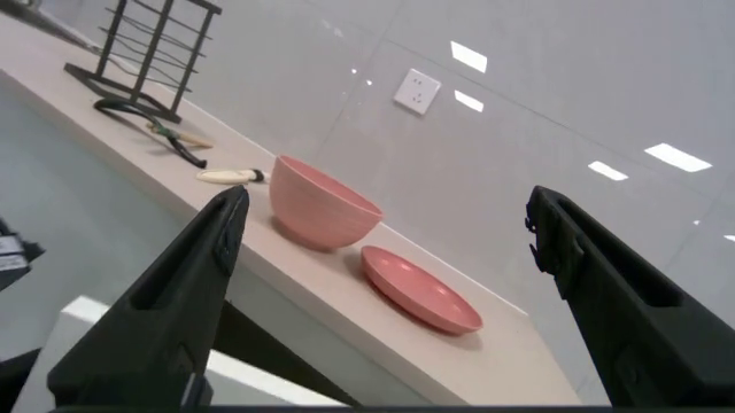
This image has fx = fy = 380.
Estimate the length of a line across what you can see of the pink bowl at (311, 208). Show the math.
True size: about 12.0 cm
Opposite edges: (269, 185), (363, 237)
Size in pixels = sqrt((363 - 269)^2 + (237 - 185)^2) = 107 px
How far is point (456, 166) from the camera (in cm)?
84.8
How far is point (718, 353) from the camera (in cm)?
6.2
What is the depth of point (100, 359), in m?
0.061
